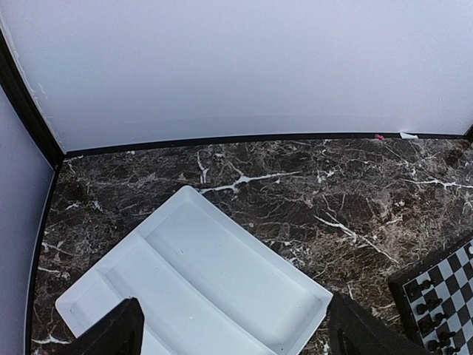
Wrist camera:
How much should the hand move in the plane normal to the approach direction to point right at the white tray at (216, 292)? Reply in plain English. Shift 22 mm left and 179 mm down.
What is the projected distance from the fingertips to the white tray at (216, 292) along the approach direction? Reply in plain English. About 163 mm, forward only.
